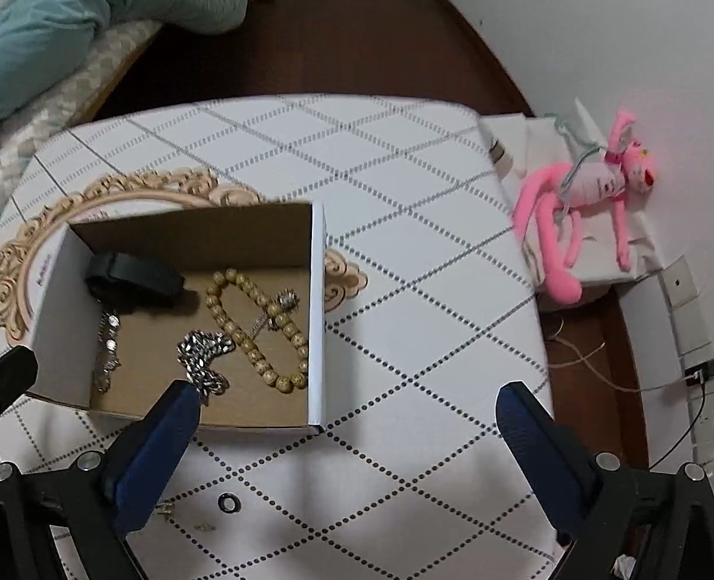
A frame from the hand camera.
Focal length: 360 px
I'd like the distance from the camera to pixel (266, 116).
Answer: 32.5 centimeters
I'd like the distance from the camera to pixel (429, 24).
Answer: 135.1 centimeters
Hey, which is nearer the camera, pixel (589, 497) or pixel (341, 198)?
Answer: pixel (589, 497)
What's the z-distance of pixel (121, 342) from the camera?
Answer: 21.7 centimeters
